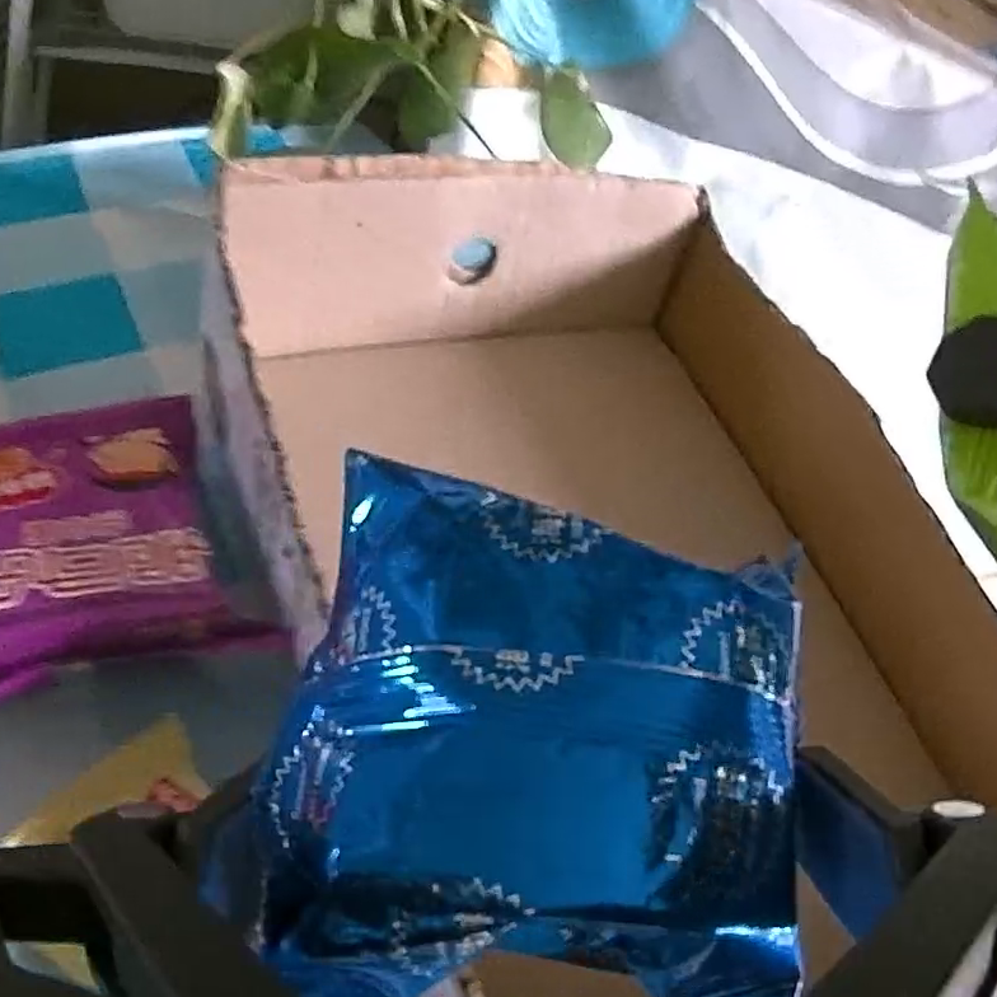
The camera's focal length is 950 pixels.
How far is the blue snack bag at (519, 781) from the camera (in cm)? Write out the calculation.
True span ≈ 6.6 cm
Endpoints: (285, 718), (792, 855)
Apparent span = √((792 - 285)² + (855 - 718)²) = 525 px
Depth = focal length × true span / apparent span = 950 × 6.6 / 525 = 11.9 cm
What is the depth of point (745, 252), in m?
0.541
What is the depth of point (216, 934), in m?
0.073
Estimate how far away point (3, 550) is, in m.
0.206
